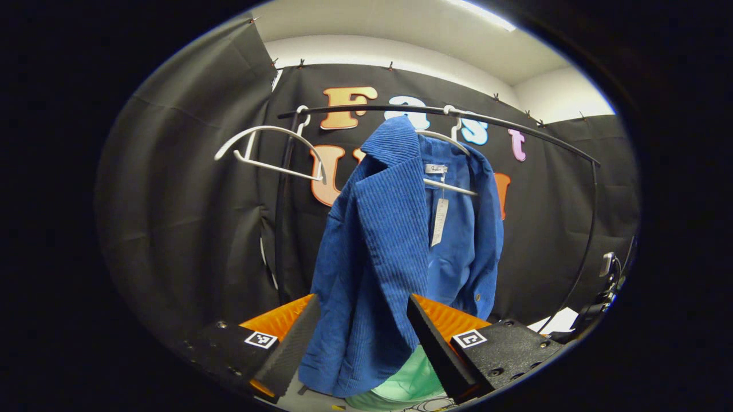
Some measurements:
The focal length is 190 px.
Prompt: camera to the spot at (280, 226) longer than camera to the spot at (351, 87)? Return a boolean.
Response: false

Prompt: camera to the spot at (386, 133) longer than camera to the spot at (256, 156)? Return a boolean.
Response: false

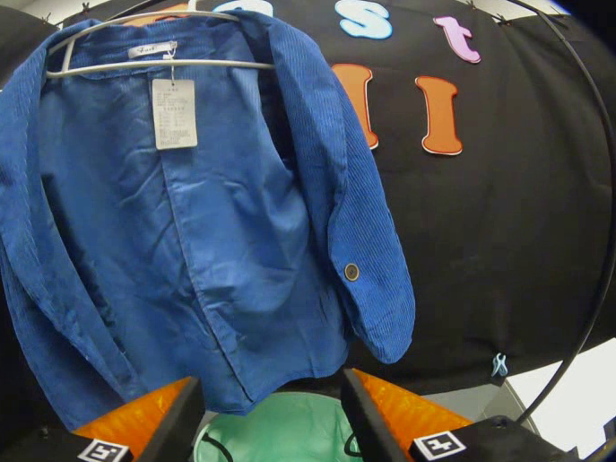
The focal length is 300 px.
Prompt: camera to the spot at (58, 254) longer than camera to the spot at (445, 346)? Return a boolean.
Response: false

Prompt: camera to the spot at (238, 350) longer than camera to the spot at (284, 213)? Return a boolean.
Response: true

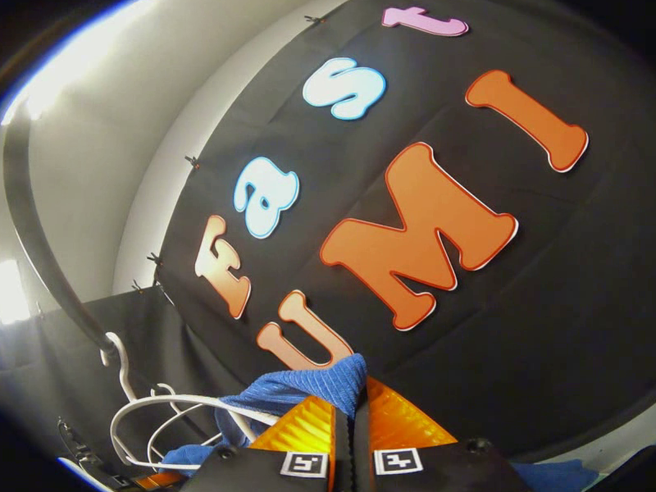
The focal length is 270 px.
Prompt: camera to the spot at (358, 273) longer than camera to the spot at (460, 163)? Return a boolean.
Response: true

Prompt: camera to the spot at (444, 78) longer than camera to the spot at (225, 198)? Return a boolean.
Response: false

